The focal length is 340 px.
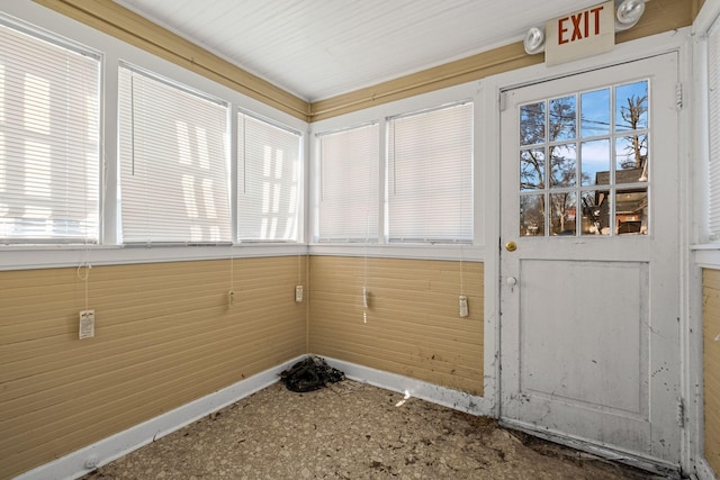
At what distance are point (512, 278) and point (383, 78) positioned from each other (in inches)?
79.6

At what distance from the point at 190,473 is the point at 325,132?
9.57 ft

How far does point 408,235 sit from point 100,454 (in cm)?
252

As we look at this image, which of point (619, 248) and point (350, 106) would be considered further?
point (350, 106)

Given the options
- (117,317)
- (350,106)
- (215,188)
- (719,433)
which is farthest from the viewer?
(350,106)

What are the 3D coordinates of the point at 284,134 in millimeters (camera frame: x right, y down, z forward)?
(-738, -1027, 3277)

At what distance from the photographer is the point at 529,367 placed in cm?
237

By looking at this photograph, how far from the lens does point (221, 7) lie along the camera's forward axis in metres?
2.12

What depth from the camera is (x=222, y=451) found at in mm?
2111

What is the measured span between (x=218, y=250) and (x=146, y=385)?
3.33ft

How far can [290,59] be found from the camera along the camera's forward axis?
8.91ft

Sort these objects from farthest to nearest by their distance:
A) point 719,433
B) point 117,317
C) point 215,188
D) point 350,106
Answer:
1. point 350,106
2. point 215,188
3. point 117,317
4. point 719,433

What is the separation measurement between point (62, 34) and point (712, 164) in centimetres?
353

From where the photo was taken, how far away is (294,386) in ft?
9.68

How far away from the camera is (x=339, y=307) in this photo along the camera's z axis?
3305mm

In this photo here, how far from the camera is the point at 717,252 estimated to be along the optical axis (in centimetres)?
162

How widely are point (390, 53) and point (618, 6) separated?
145 centimetres

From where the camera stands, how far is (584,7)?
209 centimetres

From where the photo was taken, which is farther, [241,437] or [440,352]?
[440,352]

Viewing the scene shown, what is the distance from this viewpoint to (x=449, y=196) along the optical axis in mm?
2717

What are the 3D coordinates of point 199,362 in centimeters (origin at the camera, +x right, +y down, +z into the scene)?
(-120, 92, 252)

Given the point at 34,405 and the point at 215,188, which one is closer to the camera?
the point at 34,405

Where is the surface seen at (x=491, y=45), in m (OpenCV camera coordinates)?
(0.97, -1.44, 2.49)
